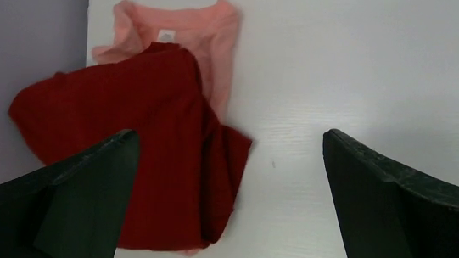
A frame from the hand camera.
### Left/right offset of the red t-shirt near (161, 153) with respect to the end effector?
Left 3.1 inches.

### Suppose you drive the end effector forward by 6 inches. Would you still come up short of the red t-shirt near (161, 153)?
No.

